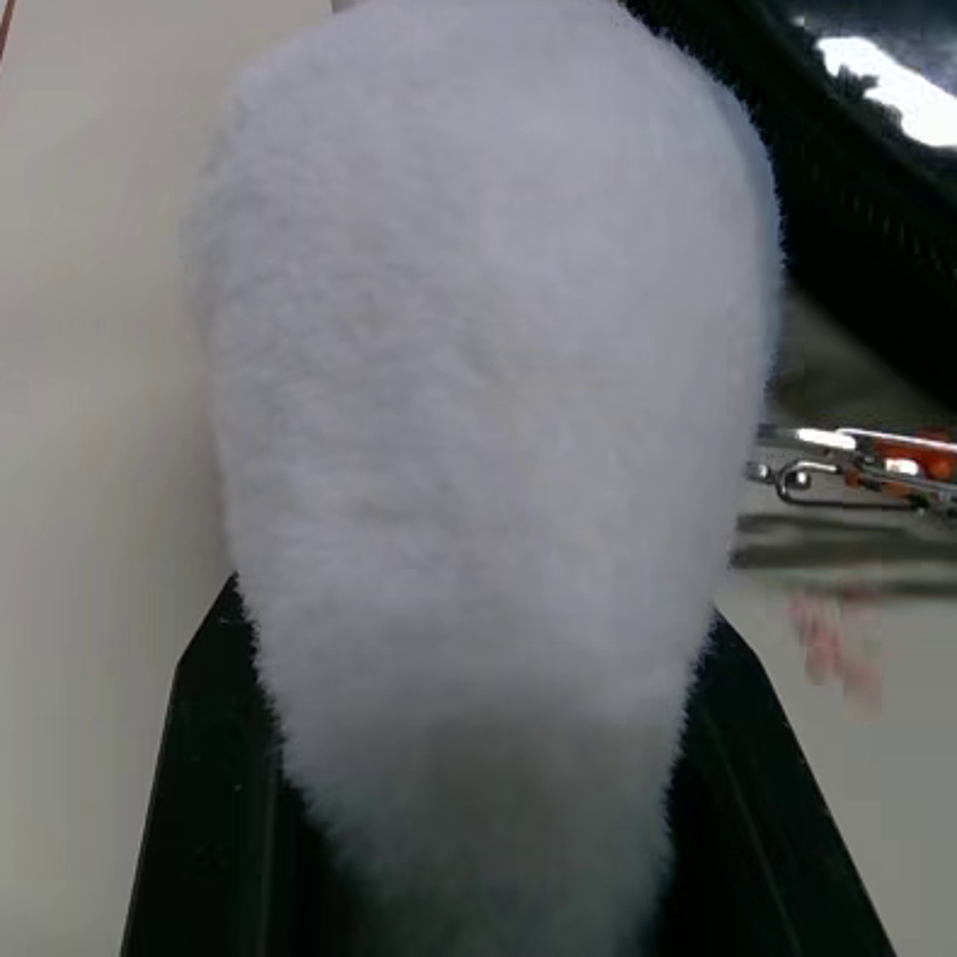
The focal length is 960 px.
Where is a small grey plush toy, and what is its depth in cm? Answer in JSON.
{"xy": [480, 236], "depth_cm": 5.8}
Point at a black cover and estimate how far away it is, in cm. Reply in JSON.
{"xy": [793, 895], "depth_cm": 5.6}
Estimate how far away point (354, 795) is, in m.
0.06
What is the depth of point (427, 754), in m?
0.06
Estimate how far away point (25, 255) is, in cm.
16.6
